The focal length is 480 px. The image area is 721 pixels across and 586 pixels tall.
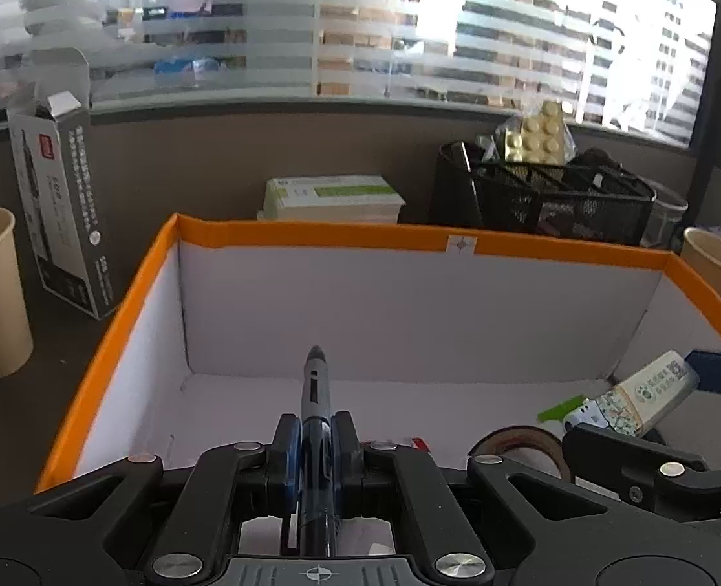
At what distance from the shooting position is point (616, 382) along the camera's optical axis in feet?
0.957

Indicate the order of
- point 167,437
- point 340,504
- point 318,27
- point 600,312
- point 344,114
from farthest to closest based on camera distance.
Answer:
1. point 344,114
2. point 318,27
3. point 600,312
4. point 167,437
5. point 340,504

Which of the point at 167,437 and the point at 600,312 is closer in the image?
the point at 167,437

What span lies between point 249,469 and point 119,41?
1.021 ft

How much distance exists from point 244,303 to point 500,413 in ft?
0.517

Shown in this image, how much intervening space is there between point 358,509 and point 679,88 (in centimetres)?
58.7

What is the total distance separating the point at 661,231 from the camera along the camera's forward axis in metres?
0.426

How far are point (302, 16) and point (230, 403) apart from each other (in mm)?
267

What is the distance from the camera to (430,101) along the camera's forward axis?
37.2 centimetres

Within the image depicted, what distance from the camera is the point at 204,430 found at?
235mm

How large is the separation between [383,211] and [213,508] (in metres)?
0.293

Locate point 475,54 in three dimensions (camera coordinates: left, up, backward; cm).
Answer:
(-9.9, 19.8, -35.9)

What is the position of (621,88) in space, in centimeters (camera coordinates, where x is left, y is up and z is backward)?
(-27.6, 21.3, -41.9)

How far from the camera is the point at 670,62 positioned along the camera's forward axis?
16.40 inches

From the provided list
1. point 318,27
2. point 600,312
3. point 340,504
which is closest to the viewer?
point 340,504

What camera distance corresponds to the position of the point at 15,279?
23.5 centimetres

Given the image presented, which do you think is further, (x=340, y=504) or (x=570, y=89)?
(x=570, y=89)

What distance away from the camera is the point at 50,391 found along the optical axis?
24.2 centimetres

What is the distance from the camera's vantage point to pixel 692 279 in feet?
0.754

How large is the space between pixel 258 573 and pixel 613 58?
0.514 metres

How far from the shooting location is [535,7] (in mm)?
347

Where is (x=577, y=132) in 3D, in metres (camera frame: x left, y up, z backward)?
(-0.216, 0.158, -0.425)

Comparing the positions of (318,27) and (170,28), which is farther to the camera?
(318,27)
